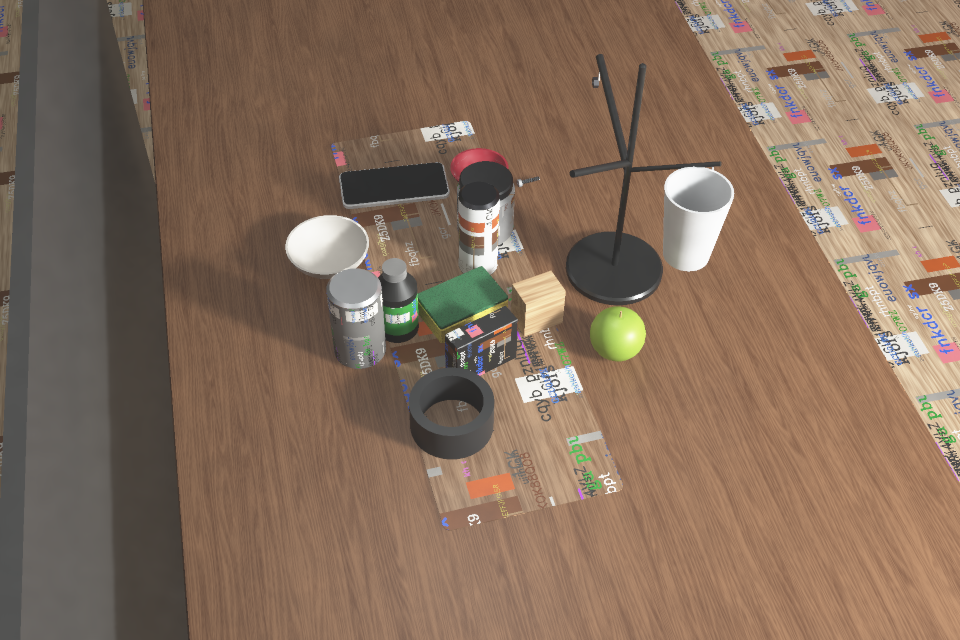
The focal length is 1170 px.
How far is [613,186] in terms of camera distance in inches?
67.05

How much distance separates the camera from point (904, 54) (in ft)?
9.999

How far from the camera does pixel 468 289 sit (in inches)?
59.74

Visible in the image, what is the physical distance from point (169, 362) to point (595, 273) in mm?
568

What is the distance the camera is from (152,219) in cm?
239.6

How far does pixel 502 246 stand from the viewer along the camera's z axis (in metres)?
1.618

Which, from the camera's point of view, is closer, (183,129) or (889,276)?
(183,129)

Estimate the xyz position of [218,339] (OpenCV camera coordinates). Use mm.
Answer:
(-337, 25, 1502)

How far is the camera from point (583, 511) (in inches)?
52.74

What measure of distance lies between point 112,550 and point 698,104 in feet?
3.573

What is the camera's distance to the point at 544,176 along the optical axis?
5.629 ft

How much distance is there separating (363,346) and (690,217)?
1.392 ft

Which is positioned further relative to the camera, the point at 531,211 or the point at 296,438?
the point at 531,211

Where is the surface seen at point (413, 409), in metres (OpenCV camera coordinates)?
(-0.078, 0.105, 1.371)

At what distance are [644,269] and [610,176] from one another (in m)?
0.205

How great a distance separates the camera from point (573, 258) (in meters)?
1.586

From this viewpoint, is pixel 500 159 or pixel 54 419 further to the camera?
pixel 500 159
